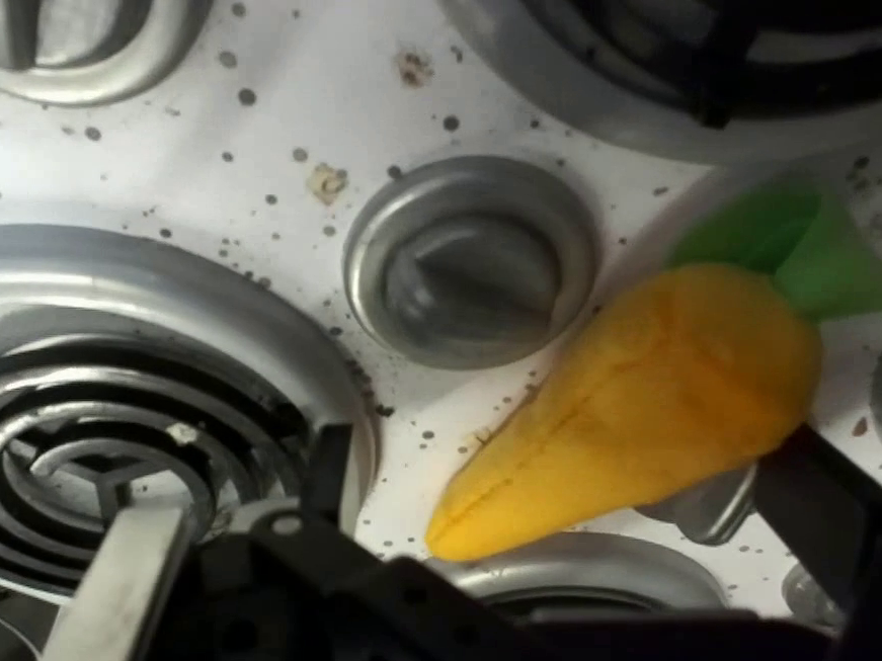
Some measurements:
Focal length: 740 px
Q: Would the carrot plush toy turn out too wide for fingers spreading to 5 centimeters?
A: no
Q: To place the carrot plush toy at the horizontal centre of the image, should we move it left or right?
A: left
